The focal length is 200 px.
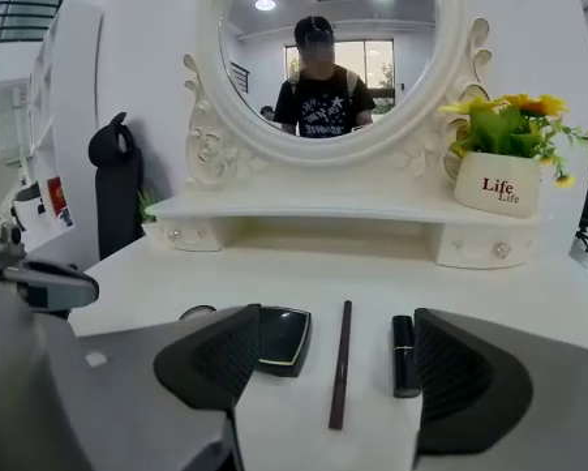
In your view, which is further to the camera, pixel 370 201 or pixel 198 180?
pixel 198 180

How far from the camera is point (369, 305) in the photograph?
21.3cm

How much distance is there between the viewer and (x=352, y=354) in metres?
0.166

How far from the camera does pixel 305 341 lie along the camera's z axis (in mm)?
171

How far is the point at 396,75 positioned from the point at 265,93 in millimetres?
2878

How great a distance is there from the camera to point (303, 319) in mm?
191

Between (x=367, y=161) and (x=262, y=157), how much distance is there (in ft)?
0.674

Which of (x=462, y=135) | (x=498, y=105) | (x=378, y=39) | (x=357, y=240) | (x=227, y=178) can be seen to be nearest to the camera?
(x=498, y=105)

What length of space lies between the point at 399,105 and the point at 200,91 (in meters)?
0.411

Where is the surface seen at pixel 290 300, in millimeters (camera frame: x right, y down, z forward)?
(-6, 82, 247)

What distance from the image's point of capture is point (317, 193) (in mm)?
360

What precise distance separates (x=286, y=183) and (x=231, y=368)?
35.6 centimetres

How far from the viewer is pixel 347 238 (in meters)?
0.365

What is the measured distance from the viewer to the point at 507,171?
141 mm

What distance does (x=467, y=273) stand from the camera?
21.2 cm

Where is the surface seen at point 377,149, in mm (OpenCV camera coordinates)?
(136, -144, 287)

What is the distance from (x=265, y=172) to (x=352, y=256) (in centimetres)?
24.0

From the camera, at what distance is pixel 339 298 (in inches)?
9.26

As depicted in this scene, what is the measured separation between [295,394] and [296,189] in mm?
326

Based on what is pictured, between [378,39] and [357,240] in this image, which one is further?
[378,39]

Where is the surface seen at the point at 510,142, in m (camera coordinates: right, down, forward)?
(0.248, -0.105, 0.127)

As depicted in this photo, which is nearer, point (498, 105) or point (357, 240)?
point (498, 105)

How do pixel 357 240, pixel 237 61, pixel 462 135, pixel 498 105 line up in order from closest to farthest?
1. pixel 498 105
2. pixel 462 135
3. pixel 357 240
4. pixel 237 61
